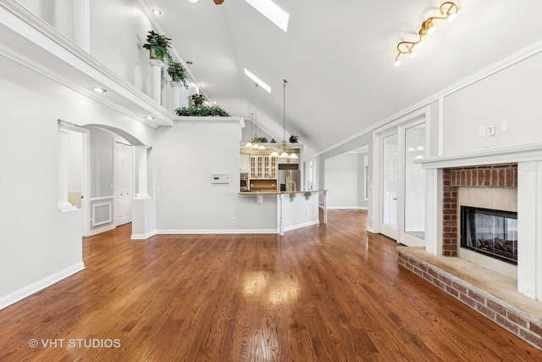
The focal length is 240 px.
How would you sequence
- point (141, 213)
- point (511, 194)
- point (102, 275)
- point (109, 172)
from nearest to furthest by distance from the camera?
1. point (511, 194)
2. point (102, 275)
3. point (141, 213)
4. point (109, 172)

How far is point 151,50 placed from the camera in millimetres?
5035

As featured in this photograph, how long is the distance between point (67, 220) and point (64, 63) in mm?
1977

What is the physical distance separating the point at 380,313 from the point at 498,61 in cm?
289

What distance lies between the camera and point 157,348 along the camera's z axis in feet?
5.96

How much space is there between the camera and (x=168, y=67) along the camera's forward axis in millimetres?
6086

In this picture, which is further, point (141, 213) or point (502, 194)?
point (141, 213)

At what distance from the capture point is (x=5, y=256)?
8.07ft

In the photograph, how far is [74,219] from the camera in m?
3.42

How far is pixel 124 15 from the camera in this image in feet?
15.1

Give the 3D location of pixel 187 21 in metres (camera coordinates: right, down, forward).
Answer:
(-1.86, -3.55, 5.45)

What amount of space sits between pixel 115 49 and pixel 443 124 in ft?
18.0

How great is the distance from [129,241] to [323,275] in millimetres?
4179

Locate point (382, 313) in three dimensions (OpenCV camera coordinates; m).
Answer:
(1.05, 1.24, 2.30)

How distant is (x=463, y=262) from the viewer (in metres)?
3.08

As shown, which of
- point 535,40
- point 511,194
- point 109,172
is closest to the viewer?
point 535,40

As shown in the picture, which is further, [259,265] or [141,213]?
[141,213]

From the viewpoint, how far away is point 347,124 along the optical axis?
6.32 m

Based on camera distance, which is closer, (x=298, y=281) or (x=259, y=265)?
(x=298, y=281)

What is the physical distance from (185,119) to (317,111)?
345cm

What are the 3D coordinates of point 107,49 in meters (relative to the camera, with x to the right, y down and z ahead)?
(-2.76, -2.23, 4.15)

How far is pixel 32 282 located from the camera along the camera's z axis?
2758mm

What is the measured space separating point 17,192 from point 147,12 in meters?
4.69
